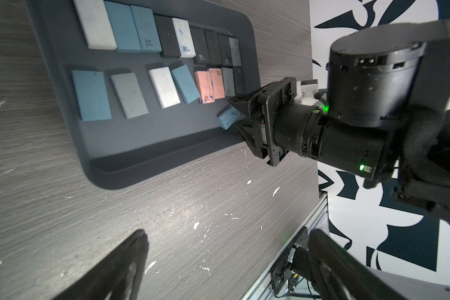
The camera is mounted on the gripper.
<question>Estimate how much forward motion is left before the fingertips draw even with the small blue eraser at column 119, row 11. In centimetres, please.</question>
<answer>Roughly 15.7 centimetres.</answer>
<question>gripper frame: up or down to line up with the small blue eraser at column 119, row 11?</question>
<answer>Up.</answer>
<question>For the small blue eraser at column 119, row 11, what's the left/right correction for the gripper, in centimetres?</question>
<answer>11.3 centimetres to the left.</answer>
